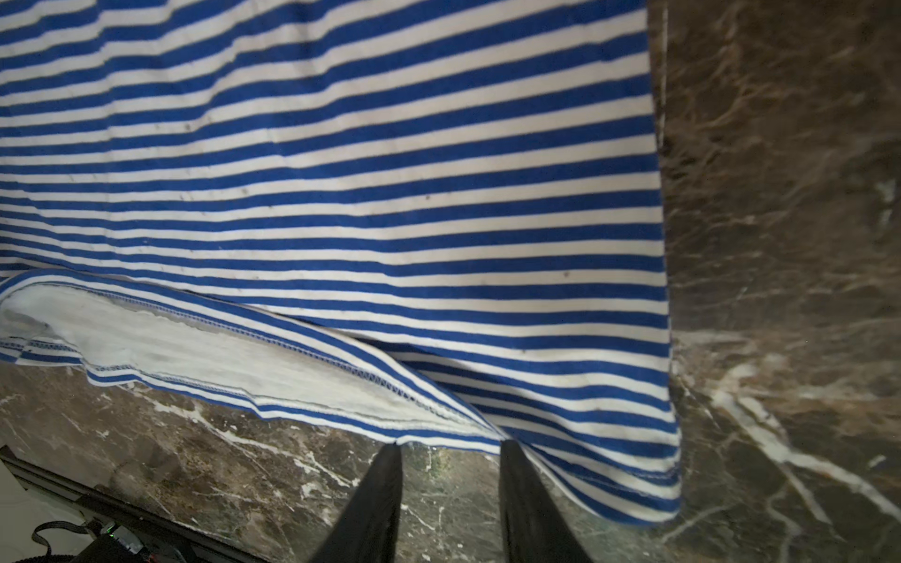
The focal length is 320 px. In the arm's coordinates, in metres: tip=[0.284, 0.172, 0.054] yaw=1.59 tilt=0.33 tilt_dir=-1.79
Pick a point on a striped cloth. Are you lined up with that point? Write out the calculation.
Striped cloth: pixel (367, 182)
Spot straight below the gripper: (483, 369)
Gap right in the picture: about -0.048 m
Gap up in the picture: about 0.070 m
Picture right, in the arm's axes = (cos(yaw), sin(yaw)) = (cos(1.59), sin(1.59)) = (-0.019, 1.000)
Picture up, in the arm's axes = (-sin(yaw), cos(yaw)) = (-1.000, -0.019)
Move = gap right * picture right + gap up * picture up = -0.048 * (-0.019, 1.000) + 0.070 * (-1.000, -0.019) = (-0.069, -0.049) m
New position = tip + move = (0.284, 0.172) + (-0.069, -0.049) = (0.215, 0.123) m
Distance to move = sqrt((-0.069)^2 + (-0.049)^2) = 0.085 m
Lined up (within 0.02 m)? 0.085 >= 0.02, so no
